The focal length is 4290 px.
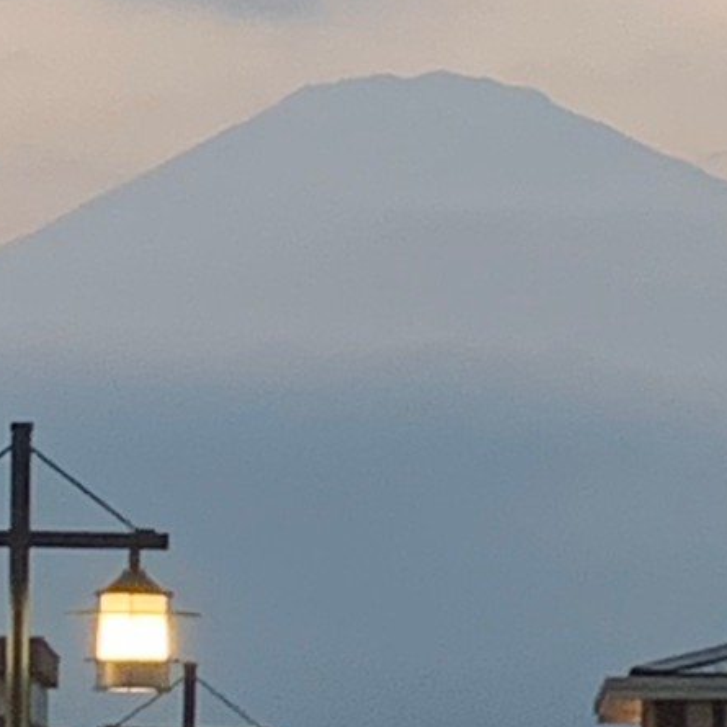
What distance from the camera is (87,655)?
25.2m

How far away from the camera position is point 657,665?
5900cm

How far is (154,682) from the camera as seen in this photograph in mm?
24708

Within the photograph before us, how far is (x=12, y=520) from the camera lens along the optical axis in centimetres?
2517

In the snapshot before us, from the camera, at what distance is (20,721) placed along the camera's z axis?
2411 centimetres

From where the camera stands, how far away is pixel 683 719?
196ft
